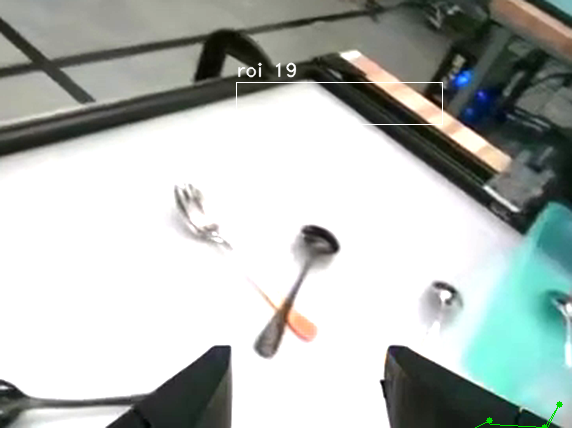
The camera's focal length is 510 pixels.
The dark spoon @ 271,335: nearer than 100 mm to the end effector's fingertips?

no

